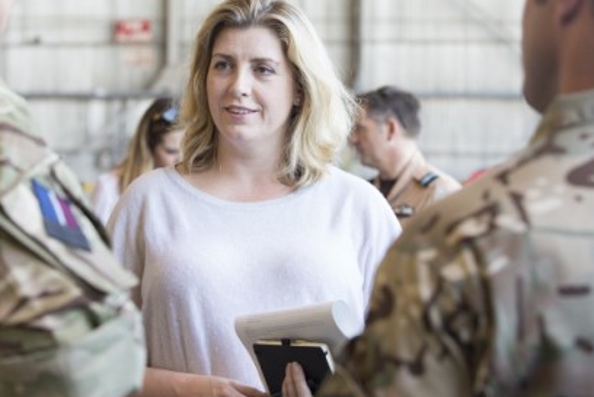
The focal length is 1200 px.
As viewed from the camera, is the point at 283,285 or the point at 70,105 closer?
the point at 283,285

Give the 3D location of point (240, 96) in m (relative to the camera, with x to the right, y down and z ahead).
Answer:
(-0.13, -0.23, 2.73)

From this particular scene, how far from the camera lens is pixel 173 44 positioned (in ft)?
52.7

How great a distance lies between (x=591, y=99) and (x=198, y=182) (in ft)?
4.81

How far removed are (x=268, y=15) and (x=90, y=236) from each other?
138 centimetres

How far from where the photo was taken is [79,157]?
16.6 metres

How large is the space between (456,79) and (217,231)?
13.6 metres

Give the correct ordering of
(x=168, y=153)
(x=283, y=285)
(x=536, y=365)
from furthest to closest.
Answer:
1. (x=168, y=153)
2. (x=283, y=285)
3. (x=536, y=365)

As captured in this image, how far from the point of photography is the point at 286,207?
8.78 feet

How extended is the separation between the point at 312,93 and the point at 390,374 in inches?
60.5

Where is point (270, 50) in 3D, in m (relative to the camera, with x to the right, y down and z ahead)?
(-0.06, -0.34, 2.78)

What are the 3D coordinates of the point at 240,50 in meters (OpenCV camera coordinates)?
(-0.13, -0.34, 2.77)

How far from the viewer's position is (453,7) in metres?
15.8

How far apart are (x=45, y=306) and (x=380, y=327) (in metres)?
0.39

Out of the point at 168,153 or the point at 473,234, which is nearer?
the point at 473,234

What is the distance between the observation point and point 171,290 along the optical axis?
2534 mm

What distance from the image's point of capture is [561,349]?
130cm

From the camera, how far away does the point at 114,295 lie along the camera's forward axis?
4.81 ft

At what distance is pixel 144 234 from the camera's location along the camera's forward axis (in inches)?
103

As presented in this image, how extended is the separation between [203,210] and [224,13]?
479mm

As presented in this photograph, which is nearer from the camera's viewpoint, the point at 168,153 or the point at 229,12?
the point at 229,12

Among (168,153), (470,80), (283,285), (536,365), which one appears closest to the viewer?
(536,365)

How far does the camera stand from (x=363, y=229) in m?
2.70
